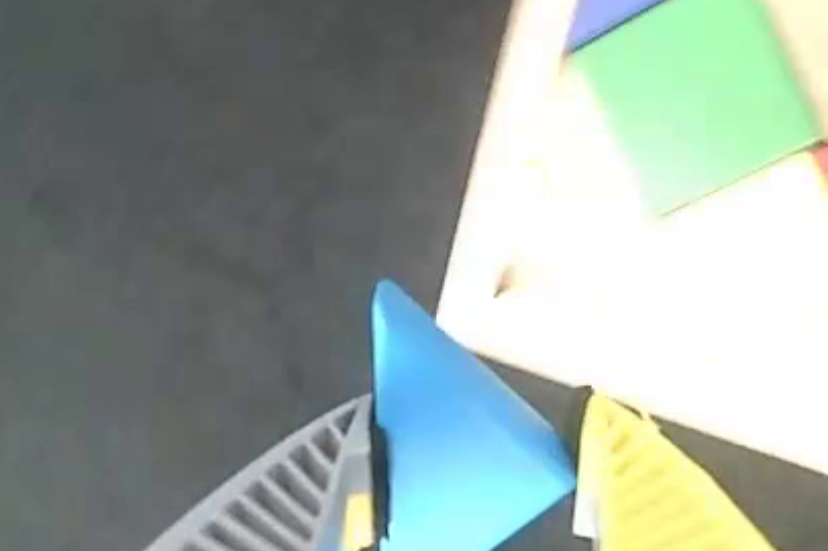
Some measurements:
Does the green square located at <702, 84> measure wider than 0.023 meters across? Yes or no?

yes

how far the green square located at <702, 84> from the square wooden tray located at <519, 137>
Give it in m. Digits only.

0.037

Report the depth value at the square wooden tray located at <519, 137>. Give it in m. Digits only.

0.188

